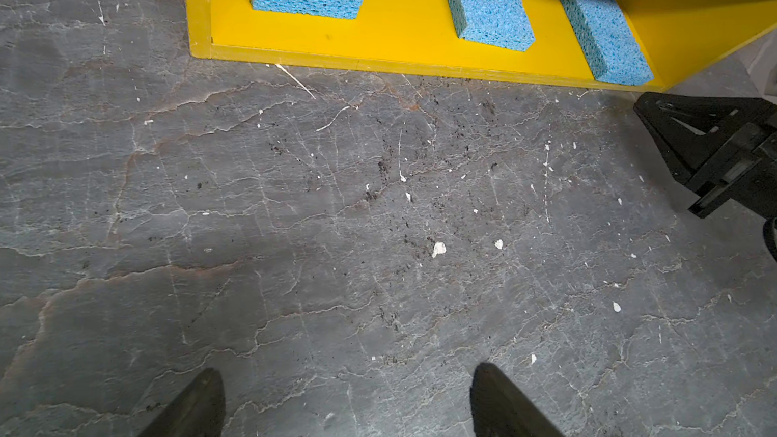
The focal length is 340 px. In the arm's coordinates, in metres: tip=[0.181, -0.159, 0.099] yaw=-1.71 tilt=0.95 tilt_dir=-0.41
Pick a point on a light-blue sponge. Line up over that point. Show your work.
Light-blue sponge: at (616, 61)
Where the gripper would land: (288, 379)
Gap right in the picture ≈ 0.307 m
Gap up in the picture ≈ 0.267 m
Picture right, in the arm's axes = (cos(yaw), sin(yaw)) = (cos(-1.71), sin(-1.71)) = (-0.139, -0.990)
Picture up, in the arm's axes = (-sin(yaw), cos(yaw)) = (0.990, -0.139)
Move = gap right * picture right + gap up * picture up = 0.307 * (-0.139, -0.990) + 0.267 * (0.990, -0.139) = (0.222, -0.341) m
New position = tip + move = (0.181, -0.159) + (0.222, -0.341) = (0.403, -0.500) m
Distance to move = sqrt(0.222^2 + (-0.341)^2) = 0.407 m
Lined up before moving (within 0.02 m)? 0.407 >= 0.02, so no
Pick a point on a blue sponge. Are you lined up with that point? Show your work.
Blue sponge: at (491, 19)
Where the gripper would land: (288, 379)
Gap right in the picture ≈ 0.148 m
Gap up in the picture ≈ 0.257 m
Picture right, in the arm's axes = (cos(yaw), sin(yaw)) = (cos(-1.71), sin(-1.71)) = (-0.139, -0.990)
Picture up, in the arm's axes = (-sin(yaw), cos(yaw)) = (0.990, -0.139)
Move = gap right * picture right + gap up * picture up = 0.148 * (-0.139, -0.990) + 0.257 * (0.990, -0.139) = (0.234, -0.182) m
New position = tip + move = (0.181, -0.159) + (0.234, -0.182) = (0.415, -0.341) m
Distance to move = sqrt(0.234^2 + (-0.182)^2) = 0.296 m
Lined up (within 0.02 m)? 0.296 >= 0.02, so no
